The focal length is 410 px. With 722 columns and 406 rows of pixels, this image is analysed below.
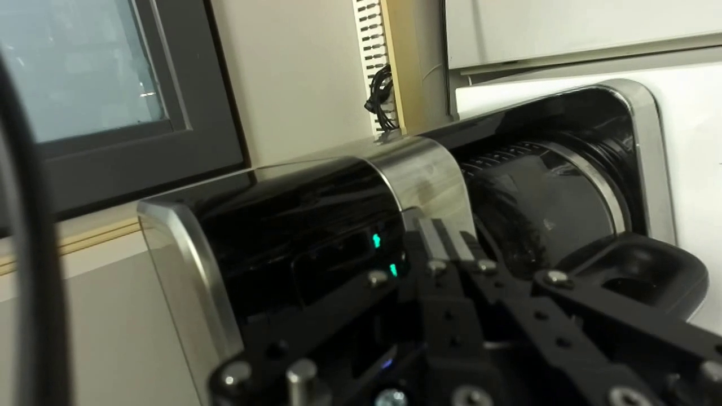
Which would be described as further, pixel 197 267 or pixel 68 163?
pixel 68 163

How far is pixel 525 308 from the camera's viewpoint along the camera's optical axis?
10.1 centimetres

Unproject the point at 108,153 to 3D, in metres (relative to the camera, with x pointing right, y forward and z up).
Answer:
(-0.279, 0.456, 0.056)

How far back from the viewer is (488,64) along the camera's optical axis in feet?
1.94

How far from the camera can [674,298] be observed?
0.763 feet

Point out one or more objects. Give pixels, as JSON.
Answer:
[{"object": "silver band", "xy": [431, 174]}]

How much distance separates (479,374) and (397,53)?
0.54 m

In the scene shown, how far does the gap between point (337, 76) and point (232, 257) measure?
1.553 feet

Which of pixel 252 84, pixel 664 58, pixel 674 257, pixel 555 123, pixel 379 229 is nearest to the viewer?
pixel 379 229

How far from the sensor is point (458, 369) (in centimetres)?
7.9

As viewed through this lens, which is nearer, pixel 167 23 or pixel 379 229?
pixel 379 229

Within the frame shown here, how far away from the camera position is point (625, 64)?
44.4 centimetres

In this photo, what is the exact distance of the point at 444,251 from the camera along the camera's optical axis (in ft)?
0.47

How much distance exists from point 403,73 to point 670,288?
424mm

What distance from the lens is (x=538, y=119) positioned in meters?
0.33

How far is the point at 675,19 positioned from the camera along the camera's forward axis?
0.40 m

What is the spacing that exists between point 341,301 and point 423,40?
0.57m

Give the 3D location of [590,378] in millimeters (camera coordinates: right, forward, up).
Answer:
(42, 77, -32)
